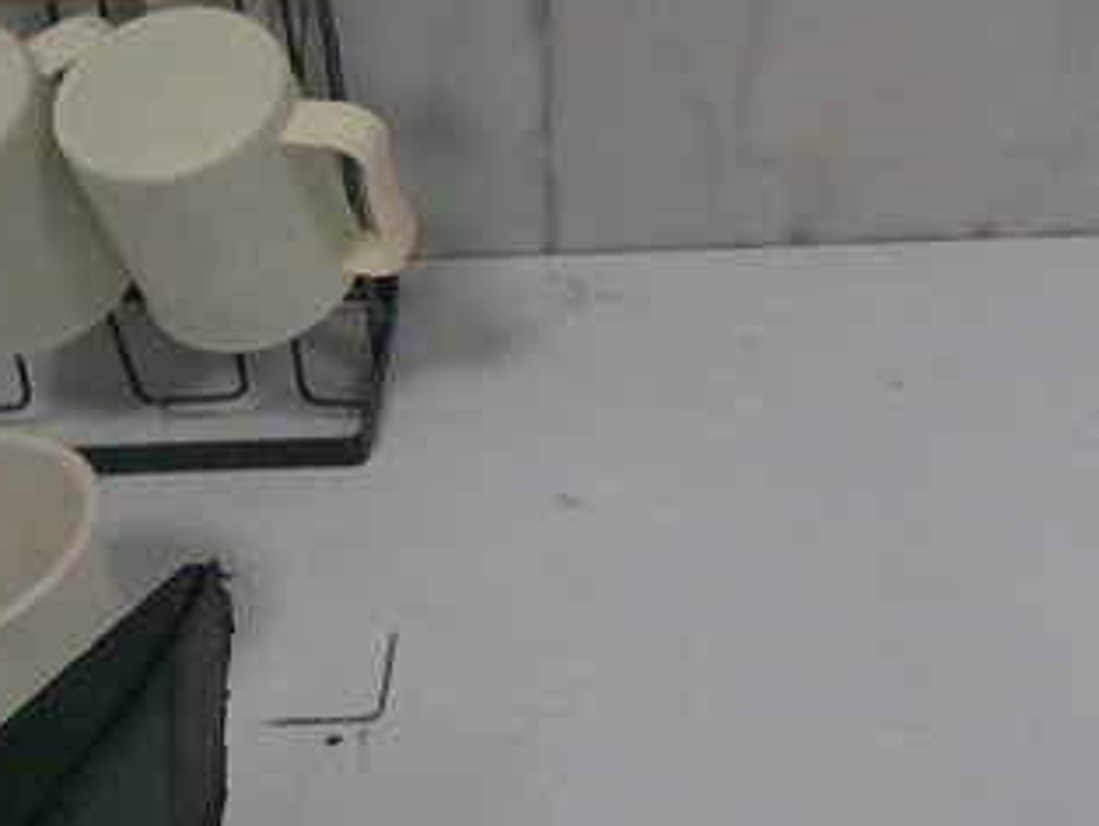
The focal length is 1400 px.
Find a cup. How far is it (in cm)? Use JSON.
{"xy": [197, 152], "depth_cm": 42.6}
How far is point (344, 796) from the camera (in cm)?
39.9
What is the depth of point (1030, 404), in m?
0.551
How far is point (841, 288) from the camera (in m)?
0.629
